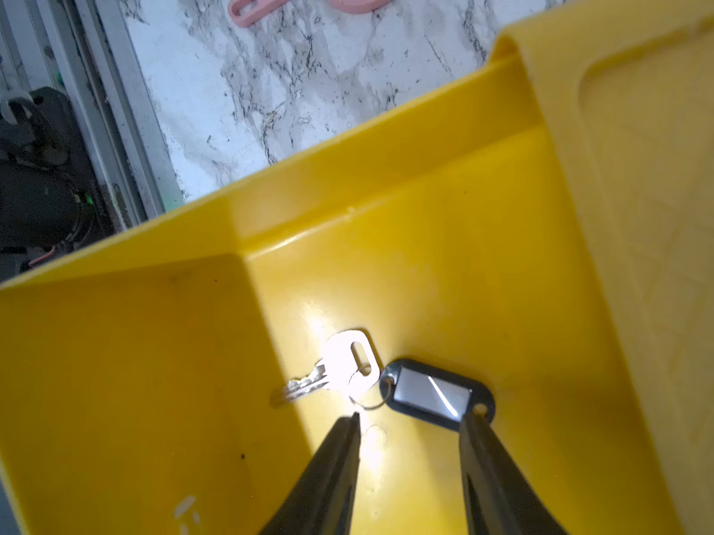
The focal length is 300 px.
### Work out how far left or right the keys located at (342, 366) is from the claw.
Left 2.7 cm.

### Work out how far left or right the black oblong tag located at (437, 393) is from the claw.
Right 1.4 cm.

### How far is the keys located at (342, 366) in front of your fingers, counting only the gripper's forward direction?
3.5 cm.

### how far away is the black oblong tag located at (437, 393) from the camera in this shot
12.3 cm.

